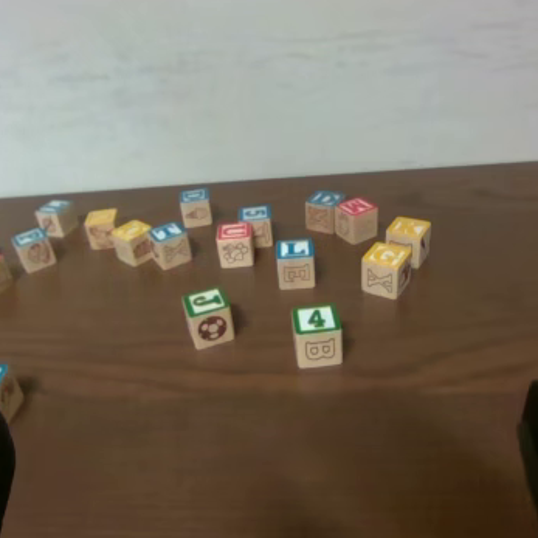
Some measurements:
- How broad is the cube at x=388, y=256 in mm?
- The breadth of the cube at x=388, y=256 is about 36 mm.
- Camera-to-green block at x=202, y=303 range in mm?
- The depth of the green block at x=202, y=303 is 366 mm.
